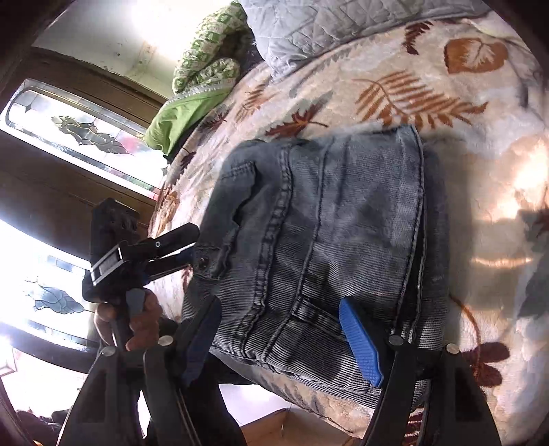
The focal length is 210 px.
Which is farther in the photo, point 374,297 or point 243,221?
point 243,221

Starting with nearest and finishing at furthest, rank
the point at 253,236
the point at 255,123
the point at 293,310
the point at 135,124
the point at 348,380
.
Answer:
1. the point at 348,380
2. the point at 293,310
3. the point at 253,236
4. the point at 255,123
5. the point at 135,124

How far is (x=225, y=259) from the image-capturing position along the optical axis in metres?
0.170

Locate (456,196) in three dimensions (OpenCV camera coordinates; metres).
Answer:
(0.123, -0.032, 0.105)

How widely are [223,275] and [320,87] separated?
0.305 metres

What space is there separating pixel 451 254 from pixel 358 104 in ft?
0.659

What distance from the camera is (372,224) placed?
116 mm

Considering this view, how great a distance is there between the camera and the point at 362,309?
95 mm

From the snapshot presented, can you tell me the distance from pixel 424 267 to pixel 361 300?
4.1 centimetres

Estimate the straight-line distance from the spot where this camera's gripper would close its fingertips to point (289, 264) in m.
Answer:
0.024

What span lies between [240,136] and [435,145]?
1.139ft

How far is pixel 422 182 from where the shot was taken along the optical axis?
3.97 inches

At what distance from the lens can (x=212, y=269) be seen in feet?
0.570

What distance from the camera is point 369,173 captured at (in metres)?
0.120

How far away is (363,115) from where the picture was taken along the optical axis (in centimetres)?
19.0

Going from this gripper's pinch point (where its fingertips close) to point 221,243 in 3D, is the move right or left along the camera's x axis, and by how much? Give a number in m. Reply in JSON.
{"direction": "left", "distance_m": 0.052}

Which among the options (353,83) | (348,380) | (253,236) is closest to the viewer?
(348,380)

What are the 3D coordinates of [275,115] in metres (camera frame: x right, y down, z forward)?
(-0.005, -0.219, 0.317)

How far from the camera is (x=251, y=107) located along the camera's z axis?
1.320 feet

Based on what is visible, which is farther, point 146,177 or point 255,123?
point 146,177

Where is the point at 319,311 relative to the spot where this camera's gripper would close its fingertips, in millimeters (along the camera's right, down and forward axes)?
(23, 5, -9)

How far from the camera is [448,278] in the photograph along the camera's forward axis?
0.093 m

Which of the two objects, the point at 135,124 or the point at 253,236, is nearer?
the point at 253,236

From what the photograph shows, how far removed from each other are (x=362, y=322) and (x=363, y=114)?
0.708 feet

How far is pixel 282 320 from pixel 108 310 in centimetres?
17.5

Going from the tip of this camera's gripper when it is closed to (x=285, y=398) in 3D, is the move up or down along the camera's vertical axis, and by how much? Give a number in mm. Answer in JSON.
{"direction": "down", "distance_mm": 124}

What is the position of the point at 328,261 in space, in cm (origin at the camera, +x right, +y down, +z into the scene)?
(3.0, 1.2, 12.5)
